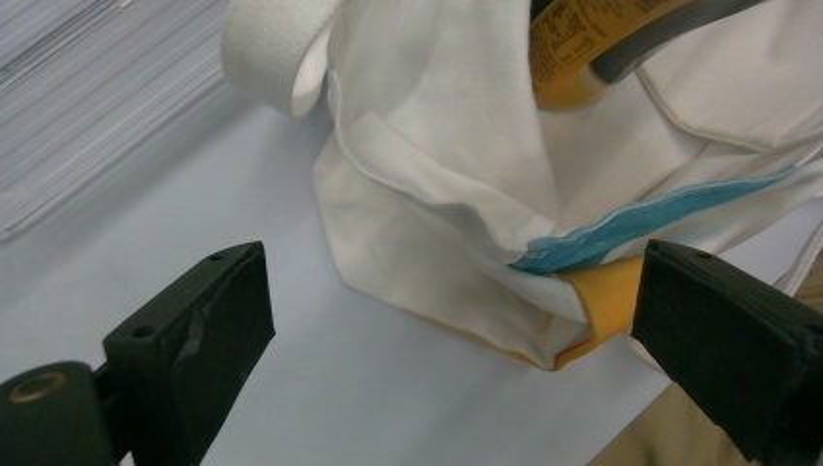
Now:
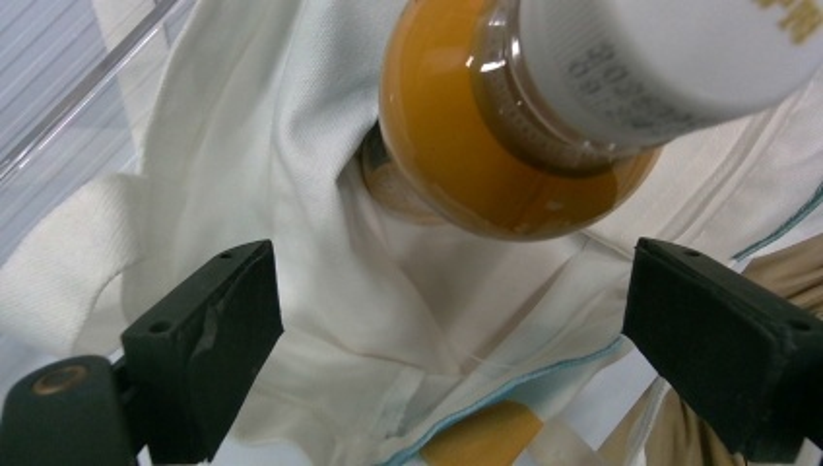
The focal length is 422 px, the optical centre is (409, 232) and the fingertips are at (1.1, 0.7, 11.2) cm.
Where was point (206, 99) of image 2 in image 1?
out of view
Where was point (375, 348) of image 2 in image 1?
[516, 184]
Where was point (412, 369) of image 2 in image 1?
[543, 218]
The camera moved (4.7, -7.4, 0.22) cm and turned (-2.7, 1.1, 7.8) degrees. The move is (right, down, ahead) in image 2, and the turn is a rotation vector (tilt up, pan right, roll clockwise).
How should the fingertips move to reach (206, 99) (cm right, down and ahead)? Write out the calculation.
Same point in image 1: out of view, so can't triangulate
Depth by eye ≈ 13.6 cm
Right of the camera = (x - centre x) · depth / focal length = (206 - 409) · 13.6 / 422 = -6.5 cm
Down from the camera = (y - centre y) · depth / focal length = (99 - 232) · 13.6 / 422 = -4.3 cm
From the fingertips = (right, down, depth) - fingertips = (-6.5, -4.3, 13.6) - (1.1, 0.7, 11.2) = (-7.6, -5.0, 2.4) cm
Between the fingers? no
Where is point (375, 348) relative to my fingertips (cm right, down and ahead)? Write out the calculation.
Same point in image 1: (516, 184)
Lens distortion: small
Without the rotation = (516, 184) rotated by (2.7, -1.1, -7.8) degrees = (499, 150)
Parallax in y = 150 - 348 = -198 px
Pixels from centre = 150 - 232 = -82 px
Depth = (focal length · move down - pixels from centre · move ahead) / parallax = (422 · (-7.4) - (-82) · 0.22) / (-198) = (-3122.8 - (-18.04)) / (-198) = -3104.76 / (-198) = 15.7 cm
Right of the camera = (x - centre x) · depth / focal length = (375 - 409) · 15.7 / 422 = -1.3 cm
Down from the camera = (y - centre y) · depth / focal length = (348 - 232) · 15.7 / 422 = 4.3 cm
From the fingertips = (right, down, depth) - fingertips = (-1.3, 4.3, 15.7) - (1.1, 0.7, 11.2) = (-2.4, 3.6, 4.5) cm
Between the fingers? no
